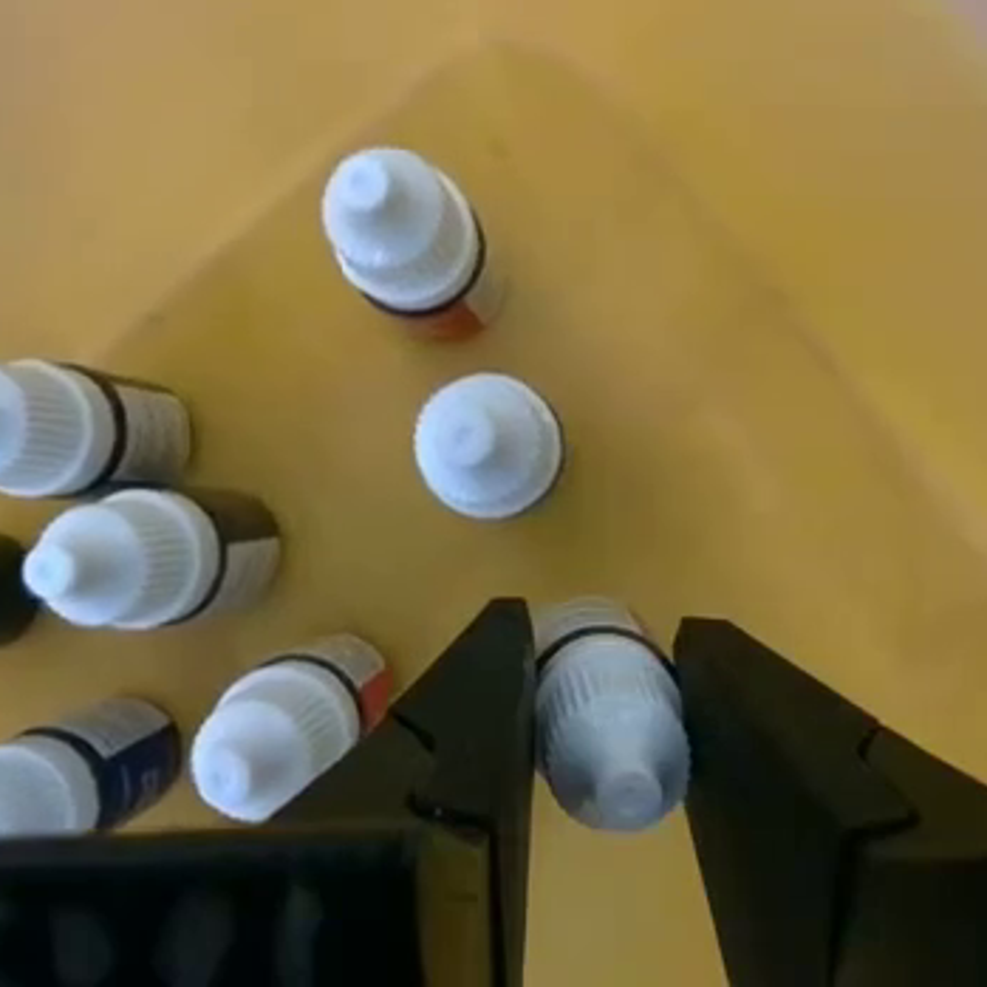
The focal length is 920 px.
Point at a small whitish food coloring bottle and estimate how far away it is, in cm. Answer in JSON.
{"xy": [301, 708], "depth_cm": 10.9}
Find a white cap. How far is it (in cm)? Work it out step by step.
Location: (487, 431)
Opposite edges: (434, 393), (538, 497)
Span in the image = sqrt((538 - 434)**2 + (497 - 393)**2) = 147 px
True span ~ 1.7 cm
Depth = focal length * true span / span in the image = 920 * 1.7 / 147 = 10.6 cm
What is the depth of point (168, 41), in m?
0.15
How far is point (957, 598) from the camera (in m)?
0.14
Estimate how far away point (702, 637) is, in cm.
9.6
